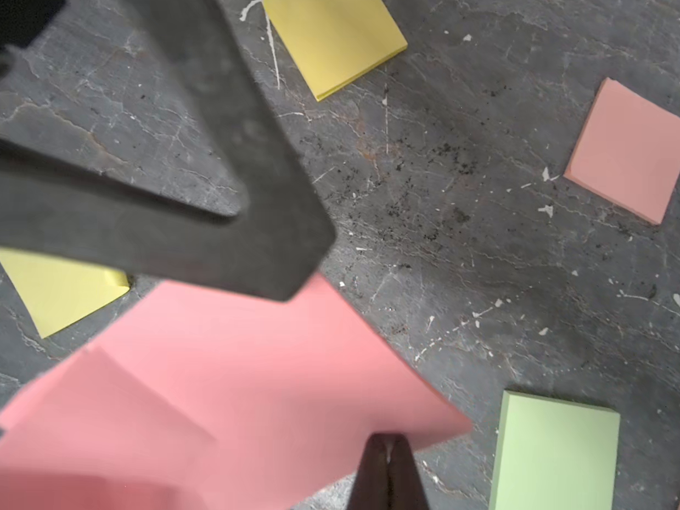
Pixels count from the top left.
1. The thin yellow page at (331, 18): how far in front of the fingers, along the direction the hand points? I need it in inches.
9.6 inches
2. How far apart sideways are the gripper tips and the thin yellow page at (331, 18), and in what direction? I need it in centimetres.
Left by 4.8 centimetres
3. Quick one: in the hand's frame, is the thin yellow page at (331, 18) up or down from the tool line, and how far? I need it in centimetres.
Up by 10.4 centimetres
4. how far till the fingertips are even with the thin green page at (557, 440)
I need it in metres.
0.104 metres
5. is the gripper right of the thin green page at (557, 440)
No
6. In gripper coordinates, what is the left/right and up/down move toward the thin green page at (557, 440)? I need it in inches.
Right by 4.3 inches; down by 5.2 inches
